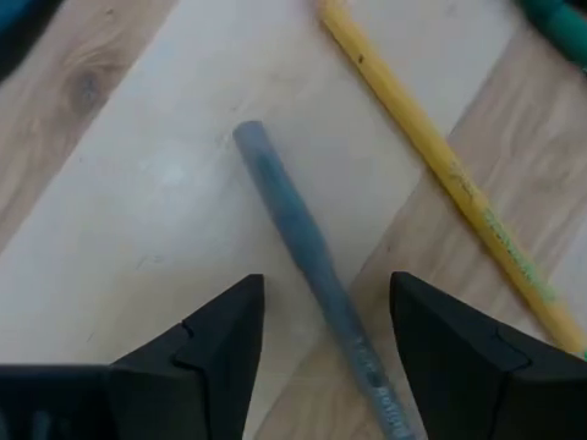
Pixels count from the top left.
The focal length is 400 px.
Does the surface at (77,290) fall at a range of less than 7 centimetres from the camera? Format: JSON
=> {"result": false}
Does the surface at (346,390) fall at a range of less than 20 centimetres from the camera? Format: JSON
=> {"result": true}
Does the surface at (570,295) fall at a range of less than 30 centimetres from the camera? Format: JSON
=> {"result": true}
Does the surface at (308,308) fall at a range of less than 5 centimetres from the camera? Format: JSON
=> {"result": false}
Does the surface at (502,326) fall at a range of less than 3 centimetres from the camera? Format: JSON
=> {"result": false}
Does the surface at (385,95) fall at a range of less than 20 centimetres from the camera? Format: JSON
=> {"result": true}
